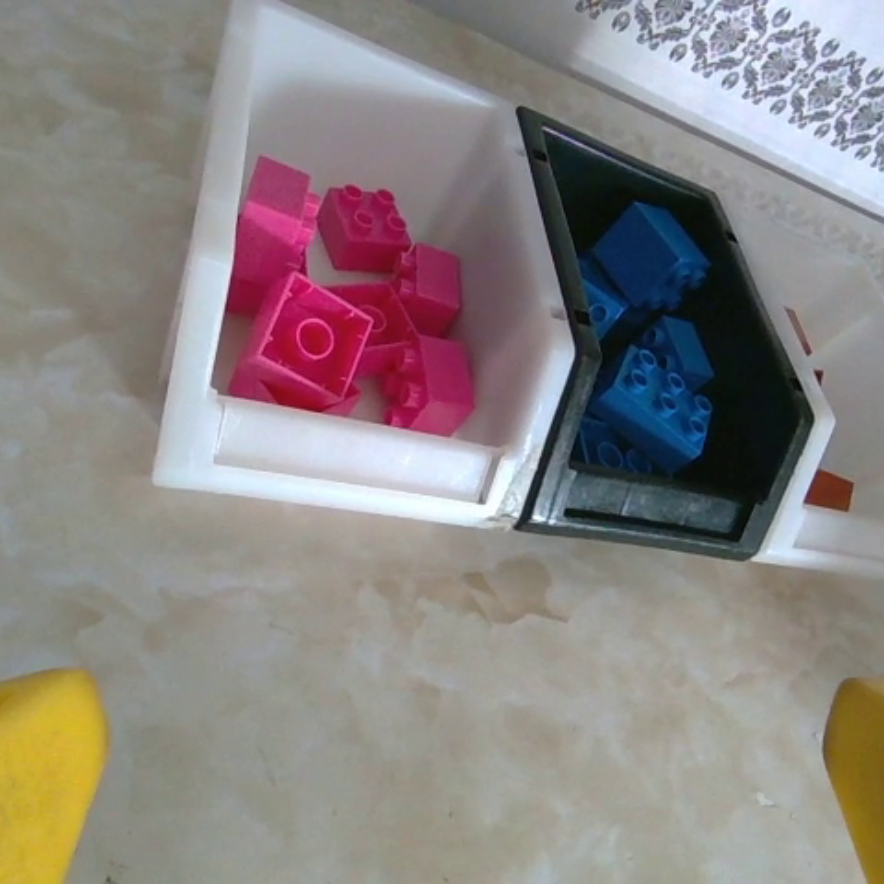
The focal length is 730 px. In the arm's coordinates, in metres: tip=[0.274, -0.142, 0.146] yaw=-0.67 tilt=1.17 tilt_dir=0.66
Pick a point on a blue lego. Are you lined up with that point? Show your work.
Blue lego: pixel (645, 253)
Going straight down, the gripper lands at: (211, 852)
Gap right in the picture: about 0.131 m
Gap up in the picture: about 0.248 m
Picture right, in the arm's axes = (cos(yaw), sin(yaw)) = (cos(-0.67), sin(-0.67)) = (0.784, -0.621)
Picture up, in the arm's axes = (-sin(yaw), cos(yaw)) = (0.621, 0.784)
Move = gap right * picture right + gap up * picture up = 0.131 * (0.784, -0.621) + 0.248 * (0.621, 0.784) = (0.257, 0.113) m
Goal = tip + move = (0.274, -0.142) + (0.257, 0.113) = (0.531, -0.029) m
Distance to move = sqrt(0.257^2 + 0.113^2) = 0.281 m
Lined up (within 0.02 m)? 0.281 >= 0.02, so no
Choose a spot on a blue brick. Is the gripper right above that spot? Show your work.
Blue brick: pixel (674, 339)
Going straight down, the gripper lands at: (211, 852)
Gap right in the picture: about 0.150 m
Gap up in the picture: about 0.209 m
Picture right, in the arm's axes = (cos(yaw), sin(yaw)) = (cos(-0.67), sin(-0.67)) = (0.784, -0.621)
Picture up, in the arm's axes = (-sin(yaw), cos(yaw)) = (0.621, 0.784)
Move = gap right * picture right + gap up * picture up = 0.150 * (0.784, -0.621) + 0.209 * (0.621, 0.784) = (0.247, 0.071) m
Goal = tip + move = (0.274, -0.142) + (0.247, 0.071) = (0.521, -0.071) m
Distance to move = sqrt(0.247^2 + 0.071^2) = 0.257 m
Lined up (within 0.02 m)? 0.257 >= 0.02, so no
